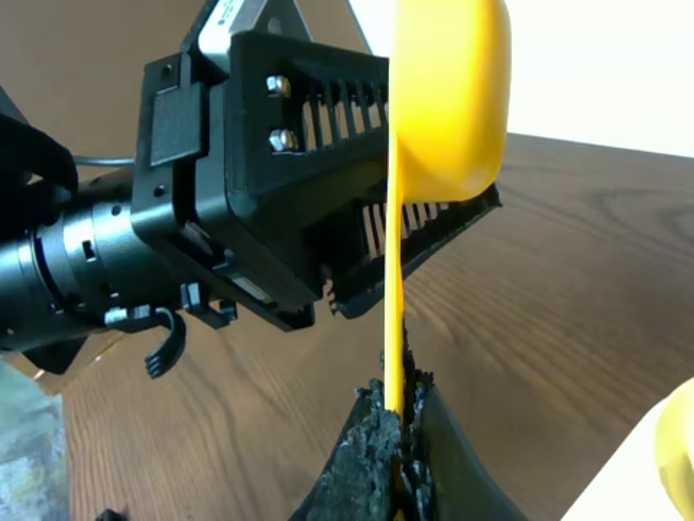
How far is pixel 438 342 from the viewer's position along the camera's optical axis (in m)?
0.498

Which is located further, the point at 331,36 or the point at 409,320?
the point at 331,36

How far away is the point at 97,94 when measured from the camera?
2.342ft

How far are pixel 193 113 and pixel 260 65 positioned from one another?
0.023m

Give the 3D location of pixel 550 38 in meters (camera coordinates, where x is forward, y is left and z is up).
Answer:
(0.566, -0.256, 0.279)

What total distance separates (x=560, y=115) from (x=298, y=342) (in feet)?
1.554

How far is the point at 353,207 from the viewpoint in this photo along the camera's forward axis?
18.7 cm

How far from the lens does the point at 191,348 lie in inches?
28.20

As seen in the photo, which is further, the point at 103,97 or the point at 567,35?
the point at 103,97

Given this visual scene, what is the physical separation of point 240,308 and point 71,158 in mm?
555

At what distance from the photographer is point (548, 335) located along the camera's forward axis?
44.0cm

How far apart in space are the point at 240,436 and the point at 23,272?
0.425 m

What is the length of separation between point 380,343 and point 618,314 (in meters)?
0.250

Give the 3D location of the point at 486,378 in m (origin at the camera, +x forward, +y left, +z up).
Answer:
(0.440, -0.134, -0.113)

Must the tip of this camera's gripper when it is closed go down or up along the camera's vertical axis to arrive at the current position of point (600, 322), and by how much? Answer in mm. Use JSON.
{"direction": "down", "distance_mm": 24}

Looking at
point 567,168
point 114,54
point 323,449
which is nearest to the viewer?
point 323,449

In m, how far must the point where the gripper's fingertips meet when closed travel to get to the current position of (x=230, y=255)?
0.065

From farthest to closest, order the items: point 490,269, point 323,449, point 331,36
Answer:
point 331,36
point 490,269
point 323,449

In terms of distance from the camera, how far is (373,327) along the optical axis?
563 mm

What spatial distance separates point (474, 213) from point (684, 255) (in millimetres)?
374

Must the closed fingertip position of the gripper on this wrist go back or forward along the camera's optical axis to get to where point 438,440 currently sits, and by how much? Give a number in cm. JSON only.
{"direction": "back", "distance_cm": 2.4}

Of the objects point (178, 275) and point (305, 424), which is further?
point (305, 424)

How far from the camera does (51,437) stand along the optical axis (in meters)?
0.844

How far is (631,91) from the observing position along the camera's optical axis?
52.3cm

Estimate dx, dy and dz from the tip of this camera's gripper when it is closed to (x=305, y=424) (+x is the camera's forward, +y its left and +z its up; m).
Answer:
(0.411, 0.050, -0.141)

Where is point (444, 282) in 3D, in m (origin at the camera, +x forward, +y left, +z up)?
(0.562, -0.119, -0.027)

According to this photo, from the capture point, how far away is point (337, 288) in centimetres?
18.6
